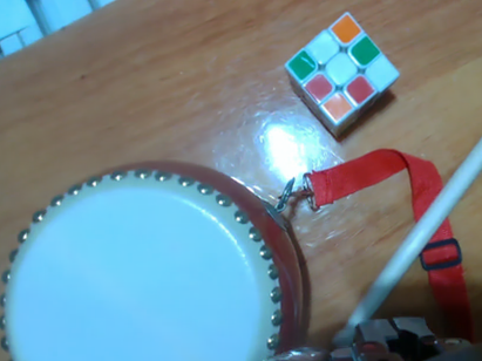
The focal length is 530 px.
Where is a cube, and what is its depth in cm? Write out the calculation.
Location: (343, 72)
Endpoints: (312, 41), (369, 107)
Apparent size = sqrt((369 - 312)^2 + (107 - 41)^2) = 87 px
Actual size: about 5.7 cm
Depth = focal length * actual size / apparent size = 530 * 5.7 / 87 = 34.7 cm
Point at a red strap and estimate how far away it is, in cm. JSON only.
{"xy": [364, 171], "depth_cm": 40.4}
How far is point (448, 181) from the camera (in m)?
0.403
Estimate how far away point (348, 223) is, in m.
0.408
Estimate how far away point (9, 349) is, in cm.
30.4
